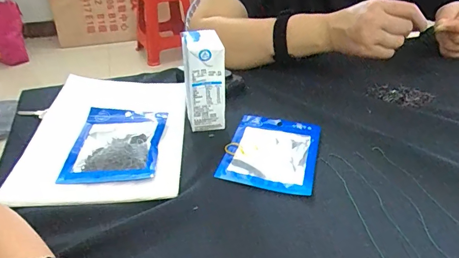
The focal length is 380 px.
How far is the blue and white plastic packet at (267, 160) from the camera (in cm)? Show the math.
Edges: (224, 148), (316, 161)
Physical size ~ 10.5 cm
Apparent size = sqrt((316 - 224)**2 + (161 - 148)**2) = 93 px
Depth = focal length * physical size / apparent size = 380 * 10.5 / 93 = 42.9 cm
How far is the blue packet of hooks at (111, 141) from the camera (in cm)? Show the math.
Edges: (56, 183), (167, 113)
Physical size ~ 15.1 cm
Apparent size = sqrt((167 - 56)**2 + (183 - 113)**2) = 131 px
Depth = focal length * physical size / apparent size = 380 * 15.1 / 131 = 43.8 cm
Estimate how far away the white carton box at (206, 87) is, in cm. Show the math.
Edges: (202, 29), (209, 130)
Physical size ~ 12.2 cm
Apparent size = sqrt((209 - 202)**2 + (130 - 29)**2) = 101 px
Depth = focal length * physical size / apparent size = 380 * 12.2 / 101 = 45.9 cm
